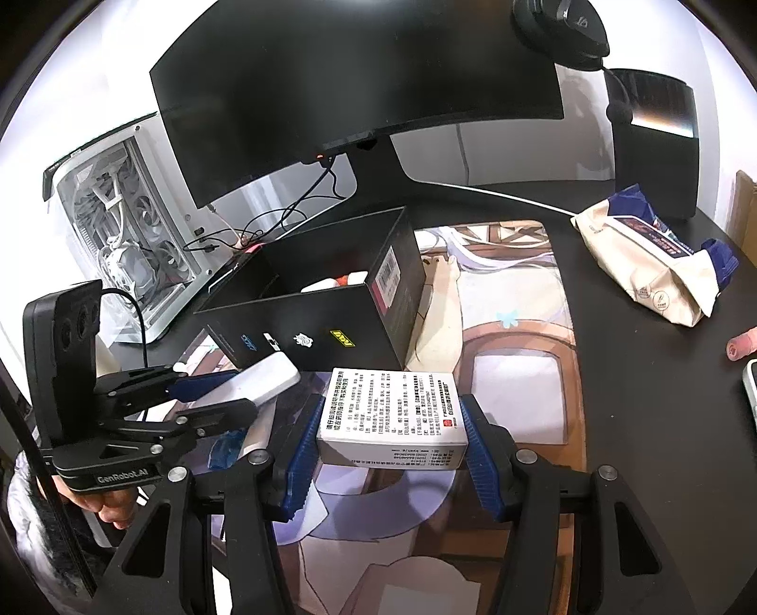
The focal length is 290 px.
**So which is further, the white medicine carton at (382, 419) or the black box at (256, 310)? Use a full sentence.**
In terms of distance to the camera, between the white medicine carton at (382, 419) and the black box at (256, 310) the larger belongs to the black box.

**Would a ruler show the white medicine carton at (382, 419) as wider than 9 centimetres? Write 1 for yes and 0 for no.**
0

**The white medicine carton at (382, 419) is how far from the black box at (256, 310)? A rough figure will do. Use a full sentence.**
In the real scene, the black box at (256, 310) and the white medicine carton at (382, 419) are separated by 13 centimetres, point to point.

